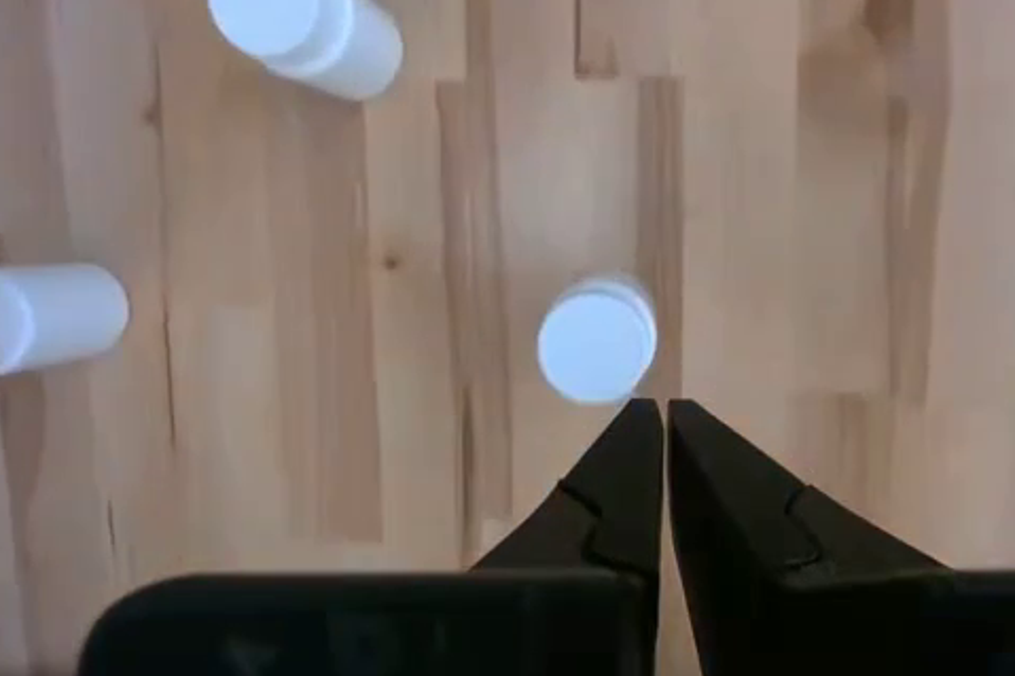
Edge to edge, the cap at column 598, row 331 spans 4cm.
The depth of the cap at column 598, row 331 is 22cm.
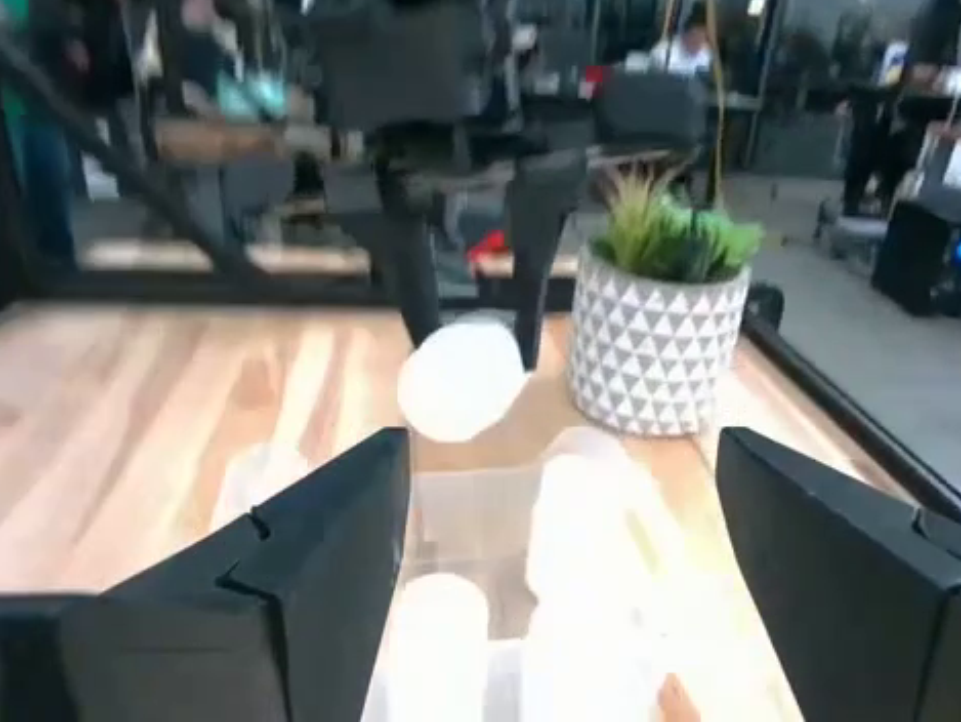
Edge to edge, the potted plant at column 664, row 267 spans 12cm.
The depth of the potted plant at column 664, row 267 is 48cm.
